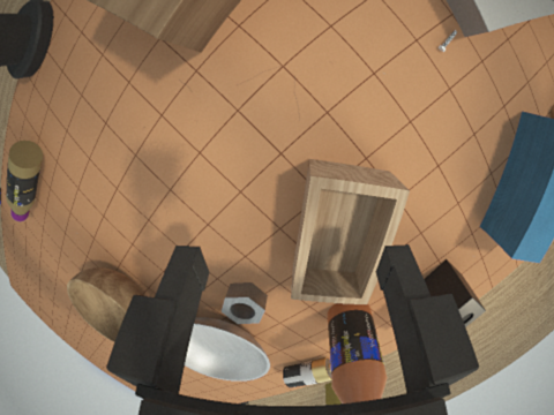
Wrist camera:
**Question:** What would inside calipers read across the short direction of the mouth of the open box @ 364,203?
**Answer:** approximately 48 mm

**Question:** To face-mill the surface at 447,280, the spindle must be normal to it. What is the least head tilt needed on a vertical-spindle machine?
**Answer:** approximately 90 degrees

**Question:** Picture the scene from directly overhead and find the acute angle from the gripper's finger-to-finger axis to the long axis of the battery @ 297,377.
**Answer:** approximately 28 degrees

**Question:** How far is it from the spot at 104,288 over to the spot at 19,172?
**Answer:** approximately 157 mm

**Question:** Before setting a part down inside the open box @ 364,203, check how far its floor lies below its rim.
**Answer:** approximately 32 mm

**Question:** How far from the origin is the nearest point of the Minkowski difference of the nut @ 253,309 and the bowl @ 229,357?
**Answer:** approximately 7 mm

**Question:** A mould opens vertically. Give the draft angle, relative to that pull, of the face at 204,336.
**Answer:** approximately 89 degrees

